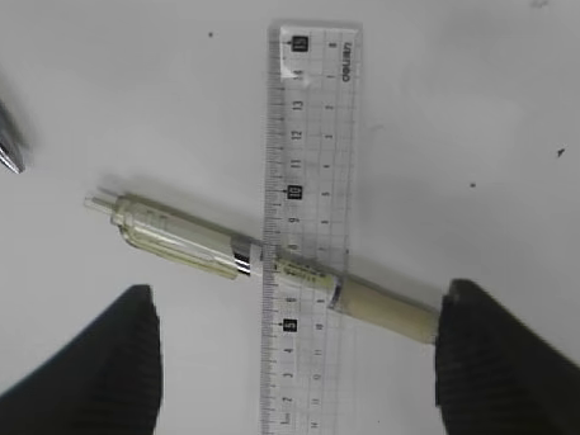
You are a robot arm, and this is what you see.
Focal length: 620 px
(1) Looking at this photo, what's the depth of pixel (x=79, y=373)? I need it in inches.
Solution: 3.5 in
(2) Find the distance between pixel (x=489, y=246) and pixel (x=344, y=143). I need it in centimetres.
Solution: 6.4 cm
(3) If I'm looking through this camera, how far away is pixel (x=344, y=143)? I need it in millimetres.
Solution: 210 mm
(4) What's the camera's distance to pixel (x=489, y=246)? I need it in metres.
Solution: 0.222 m
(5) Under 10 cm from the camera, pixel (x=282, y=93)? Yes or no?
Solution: no
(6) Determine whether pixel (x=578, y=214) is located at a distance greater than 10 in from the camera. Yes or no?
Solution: no
